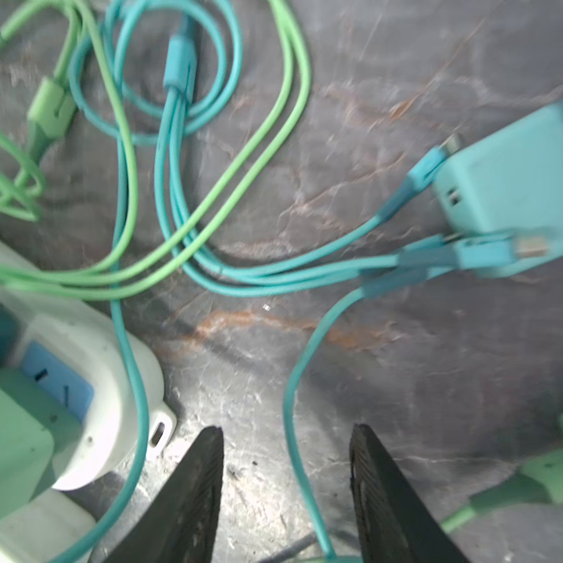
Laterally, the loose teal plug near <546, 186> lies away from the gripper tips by 7.9 centimetres to the right.
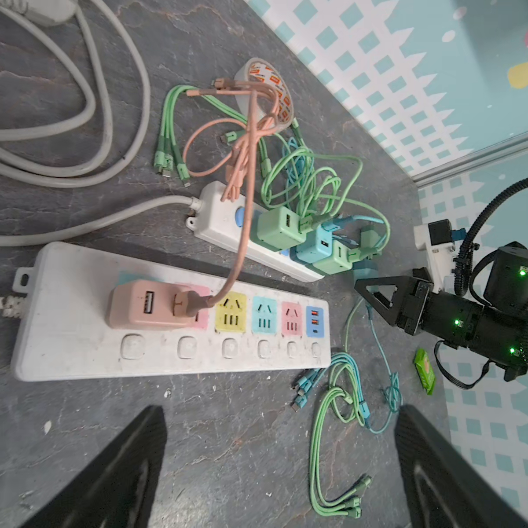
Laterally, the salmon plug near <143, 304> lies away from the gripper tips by 7.8 centimetres to the left.
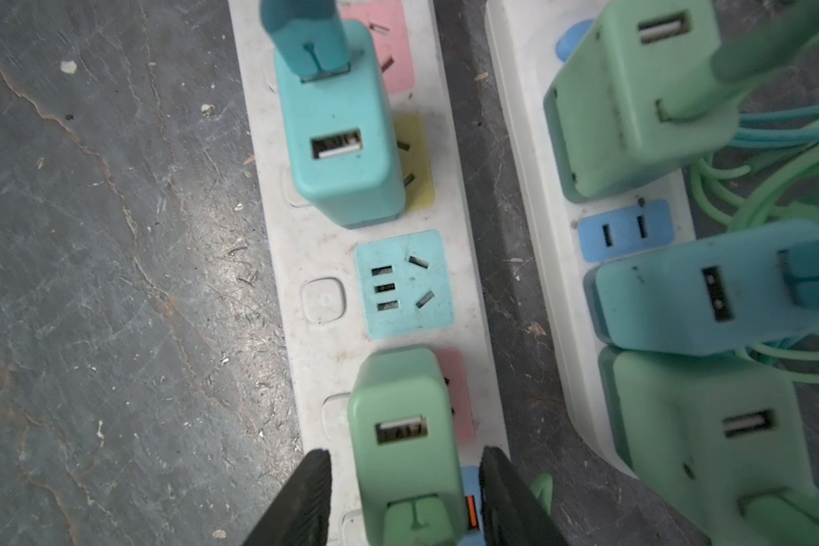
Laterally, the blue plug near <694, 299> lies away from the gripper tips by 6.9 centimetres to the right.
